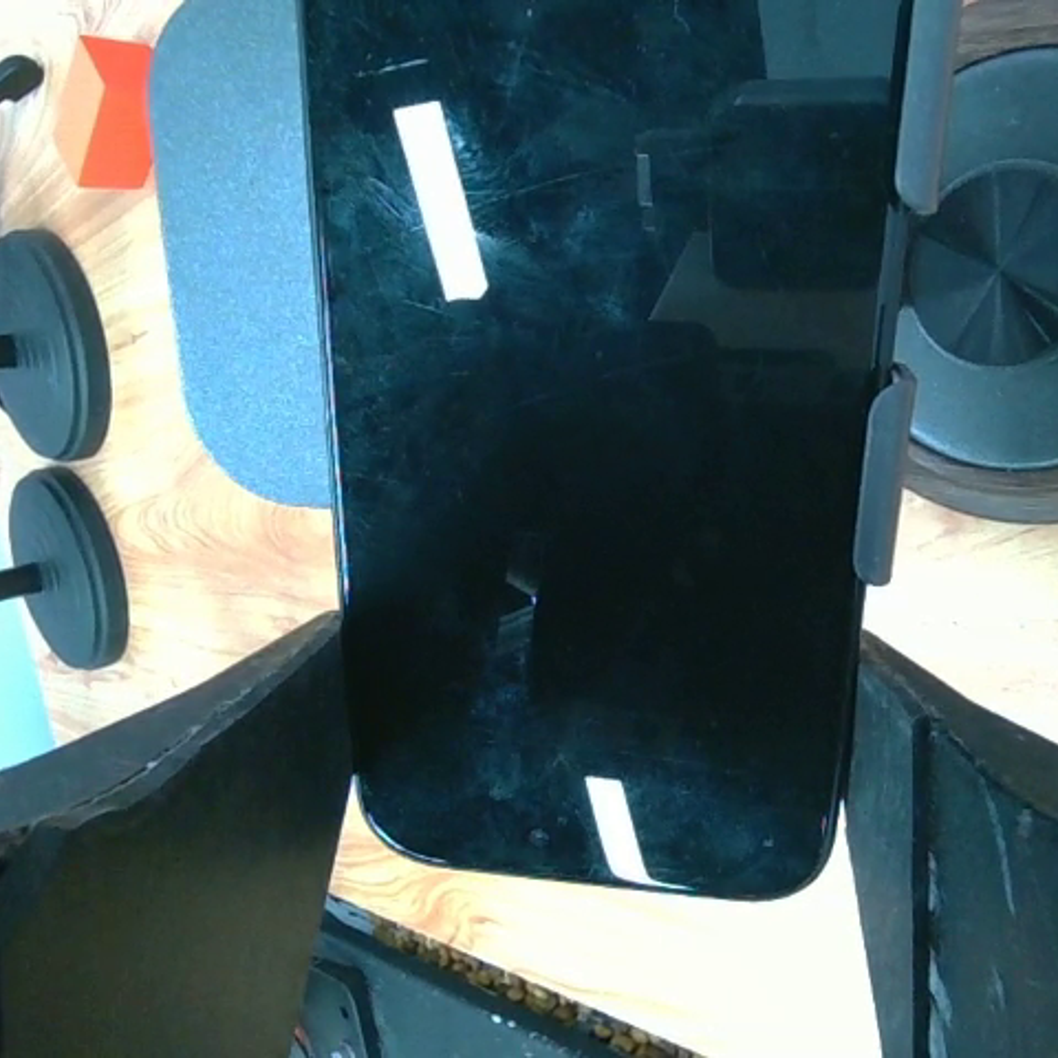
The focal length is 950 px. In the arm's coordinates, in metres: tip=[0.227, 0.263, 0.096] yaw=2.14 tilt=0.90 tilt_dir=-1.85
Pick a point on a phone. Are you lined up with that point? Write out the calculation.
Phone: at (607, 203)
Where the gripper would land if it went straight down: (596, 638)
Error right in the image ~ 0.026 m
Error up in the image ~ 0.063 m
Image right, in the arm's axes = (cos(yaw), sin(yaw)) = (cos(2.14), sin(2.14)) = (-0.539, 0.842)
Image up, in the arm's axes = (-sin(yaw), cos(yaw)) = (-0.842, -0.539)
Move = error right * image right + error up * image up = 0.026 * (-0.539, 0.842) + 0.063 * (-0.842, -0.539) = (-0.067, -0.012) m
Goal = tip + move = (0.227, 0.263) + (-0.067, -0.012) = (0.160, 0.251) m
Distance to move = sqrt((-0.067)**2 + (-0.012)**2) = 0.068 m
Lined up (within 0.02 m)? 0.068 >= 0.02, so no
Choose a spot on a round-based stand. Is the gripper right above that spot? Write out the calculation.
Round-based stand: at (56, 530)
Where the gripper would land if it went straight down: (596, 638)
Error right in the image ~ -0.436 m
Error up in the image ~ -0.064 m (as if seen from straight overhead; perspective puts the point's pixel above the landing spot)
Image right, in the arm's axes = (cos(yaw), sin(yaw)) = (cos(2.14), sin(2.14)) = (-0.539, 0.842)
Image up, in the arm's axes = (-sin(yaw), cos(yaw)) = (-0.842, -0.539)
Move = error right * image right + error up * image up = -0.436 * (-0.539, 0.842) + (-0.064) * (-0.842, -0.539) = (0.289, -0.333) m
Goal = tip + move = (0.227, 0.263) + (0.289, -0.333) = (0.516, -0.070) m
Distance to move = sqrt(0.289**2 + (-0.333)**2) = 0.441 m
Lined up (within 0.02 m)? 0.441 >= 0.02, so no
